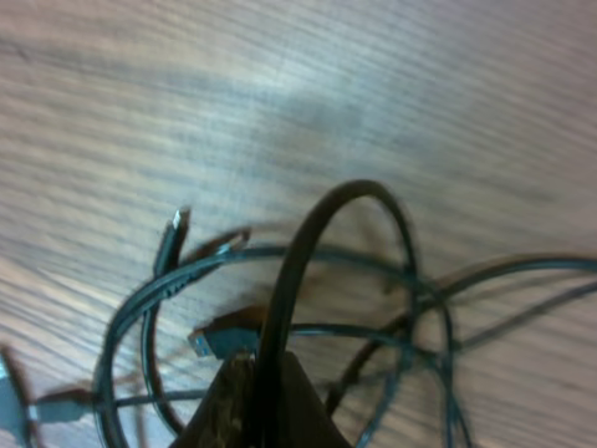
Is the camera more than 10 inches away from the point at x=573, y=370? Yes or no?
No.
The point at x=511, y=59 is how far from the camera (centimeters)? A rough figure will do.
I'd say 17 centimeters.
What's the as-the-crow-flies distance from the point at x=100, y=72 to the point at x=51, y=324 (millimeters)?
~122 millimeters
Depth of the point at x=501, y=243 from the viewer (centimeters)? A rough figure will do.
The camera is 19 centimeters from the point at x=501, y=243.
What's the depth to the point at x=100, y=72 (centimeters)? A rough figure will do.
It's 17 centimeters away.
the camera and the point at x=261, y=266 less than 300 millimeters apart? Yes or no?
Yes.
